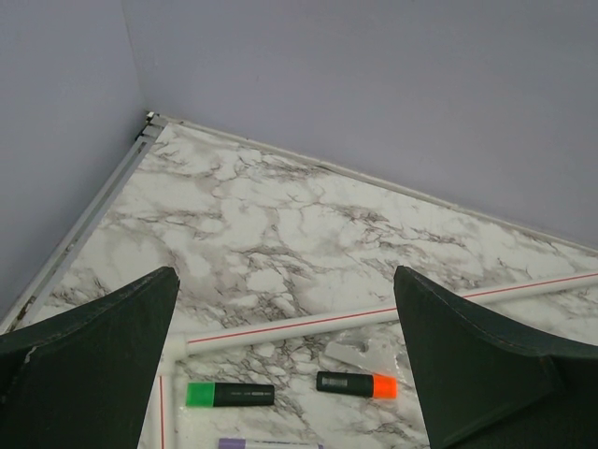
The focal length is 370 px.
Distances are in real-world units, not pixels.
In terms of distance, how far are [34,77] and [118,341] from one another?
0.47m

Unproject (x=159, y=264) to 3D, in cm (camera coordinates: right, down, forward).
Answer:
(-20.5, 5.0, 52.3)

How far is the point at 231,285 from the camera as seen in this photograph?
0.53 m

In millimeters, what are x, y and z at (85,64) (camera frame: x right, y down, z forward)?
(-299, -228, 500)

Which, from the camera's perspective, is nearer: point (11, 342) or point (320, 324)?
point (11, 342)

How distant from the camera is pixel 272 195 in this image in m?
0.62

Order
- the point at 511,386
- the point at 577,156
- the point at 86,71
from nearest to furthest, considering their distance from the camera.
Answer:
the point at 511,386, the point at 86,71, the point at 577,156

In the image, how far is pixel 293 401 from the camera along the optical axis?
1.501 ft

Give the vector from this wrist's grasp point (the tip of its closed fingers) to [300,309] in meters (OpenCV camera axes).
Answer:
(0.004, 0.096, 0.375)

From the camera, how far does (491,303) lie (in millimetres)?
581

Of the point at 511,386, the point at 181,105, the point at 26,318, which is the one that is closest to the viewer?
the point at 511,386

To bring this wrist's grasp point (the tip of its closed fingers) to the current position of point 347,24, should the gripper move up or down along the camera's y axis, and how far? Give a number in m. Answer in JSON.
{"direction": "up", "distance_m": 0.291}

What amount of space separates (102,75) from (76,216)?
22.0cm

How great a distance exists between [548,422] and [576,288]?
0.73m

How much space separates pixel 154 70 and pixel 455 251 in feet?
1.98

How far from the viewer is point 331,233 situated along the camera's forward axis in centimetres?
60.5

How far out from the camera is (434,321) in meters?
0.10

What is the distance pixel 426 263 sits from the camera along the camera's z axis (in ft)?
1.99

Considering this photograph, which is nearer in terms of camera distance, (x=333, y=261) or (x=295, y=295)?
(x=295, y=295)

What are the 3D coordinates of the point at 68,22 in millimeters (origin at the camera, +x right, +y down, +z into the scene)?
(-290, -256, 450)

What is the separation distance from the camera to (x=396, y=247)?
614 millimetres

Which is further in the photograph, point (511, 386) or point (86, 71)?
point (86, 71)

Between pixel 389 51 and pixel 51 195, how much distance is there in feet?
1.67

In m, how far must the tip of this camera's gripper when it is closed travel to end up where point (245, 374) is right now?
0.36

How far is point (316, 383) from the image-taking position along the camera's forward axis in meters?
0.47

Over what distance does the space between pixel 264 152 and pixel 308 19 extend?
0.807 feet

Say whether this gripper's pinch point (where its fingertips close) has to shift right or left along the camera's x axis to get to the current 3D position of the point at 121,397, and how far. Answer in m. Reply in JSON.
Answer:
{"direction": "left", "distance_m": 0.045}
